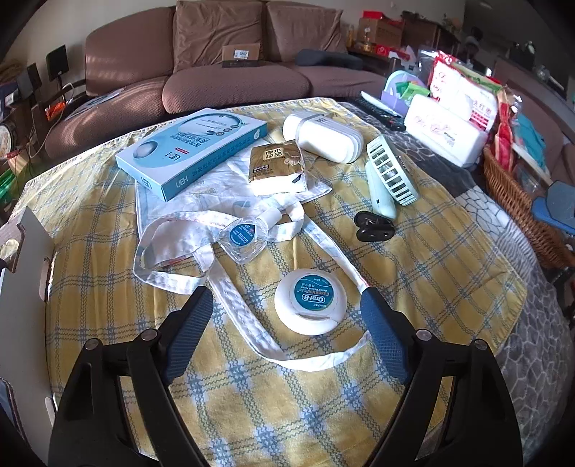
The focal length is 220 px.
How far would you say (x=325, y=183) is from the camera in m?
0.22

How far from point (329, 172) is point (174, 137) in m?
0.21

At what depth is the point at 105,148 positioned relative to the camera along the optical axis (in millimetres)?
291

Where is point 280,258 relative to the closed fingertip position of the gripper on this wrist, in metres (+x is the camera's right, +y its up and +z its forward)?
(-0.004, 0.014, 0.043)

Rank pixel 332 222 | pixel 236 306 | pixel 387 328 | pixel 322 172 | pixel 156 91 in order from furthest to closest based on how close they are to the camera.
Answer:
pixel 156 91 > pixel 322 172 > pixel 332 222 > pixel 236 306 > pixel 387 328

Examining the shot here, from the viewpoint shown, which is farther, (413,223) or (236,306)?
(413,223)

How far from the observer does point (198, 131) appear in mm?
269

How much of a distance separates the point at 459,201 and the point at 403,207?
13.3 centimetres

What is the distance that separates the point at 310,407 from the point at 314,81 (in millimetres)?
1112

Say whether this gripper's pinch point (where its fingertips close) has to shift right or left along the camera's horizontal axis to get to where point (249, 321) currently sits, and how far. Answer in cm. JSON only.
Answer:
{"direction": "left", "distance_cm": 2.4}

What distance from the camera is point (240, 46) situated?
2.278ft

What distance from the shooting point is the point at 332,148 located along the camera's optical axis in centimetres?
25.7

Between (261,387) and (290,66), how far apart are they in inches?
51.46

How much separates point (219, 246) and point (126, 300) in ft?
0.29

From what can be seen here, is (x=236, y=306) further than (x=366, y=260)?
No

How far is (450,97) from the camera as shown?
31.1 centimetres

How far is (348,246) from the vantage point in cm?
18.7

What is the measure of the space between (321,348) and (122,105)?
0.97m

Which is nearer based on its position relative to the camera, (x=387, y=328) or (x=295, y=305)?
(x=387, y=328)

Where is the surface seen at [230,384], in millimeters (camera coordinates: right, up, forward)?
(-33, -92, 107)

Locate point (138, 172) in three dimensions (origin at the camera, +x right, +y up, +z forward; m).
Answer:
(-0.167, 0.067, 0.206)

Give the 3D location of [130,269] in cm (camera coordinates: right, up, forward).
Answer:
(-12.7, -3.1, 14.7)

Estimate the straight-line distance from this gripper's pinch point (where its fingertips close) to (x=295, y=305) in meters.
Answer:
0.01

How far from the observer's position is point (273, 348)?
125mm

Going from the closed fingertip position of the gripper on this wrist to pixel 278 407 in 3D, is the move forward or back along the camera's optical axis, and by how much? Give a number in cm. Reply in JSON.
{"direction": "back", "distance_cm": 3.0}

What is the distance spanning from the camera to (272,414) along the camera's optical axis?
9.7 cm

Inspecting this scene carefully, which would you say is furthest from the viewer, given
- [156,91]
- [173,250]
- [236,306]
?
[156,91]
